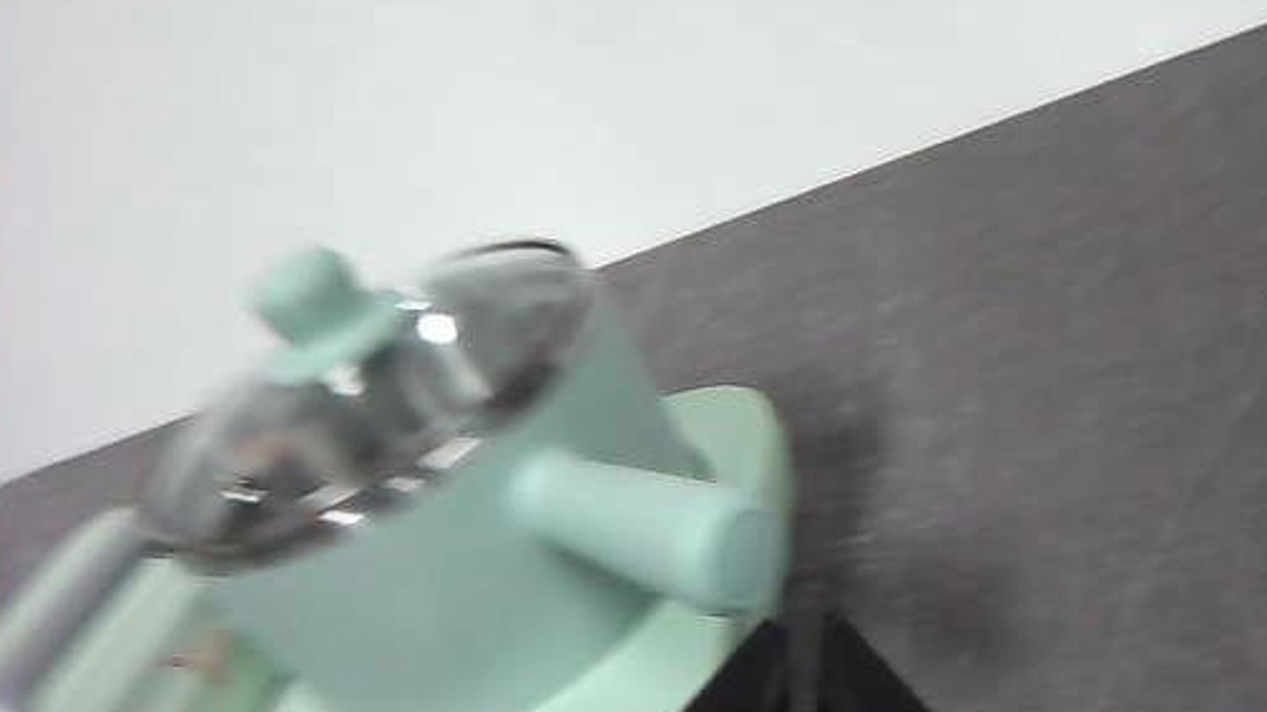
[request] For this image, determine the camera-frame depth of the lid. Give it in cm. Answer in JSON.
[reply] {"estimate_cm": 34.8}
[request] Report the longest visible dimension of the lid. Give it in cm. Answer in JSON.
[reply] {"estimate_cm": 15.1}
